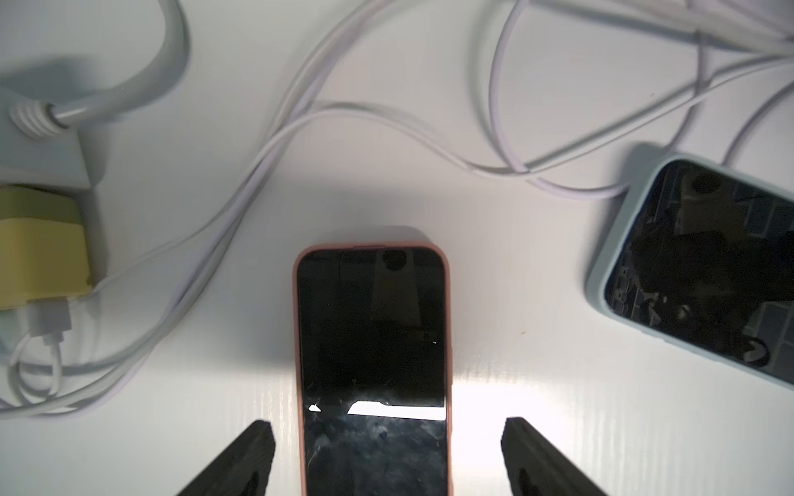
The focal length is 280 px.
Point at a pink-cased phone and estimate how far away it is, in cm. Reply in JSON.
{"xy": [372, 344], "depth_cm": 12.7}
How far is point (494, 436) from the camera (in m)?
0.137
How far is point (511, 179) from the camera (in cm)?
13.2
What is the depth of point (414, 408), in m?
0.128
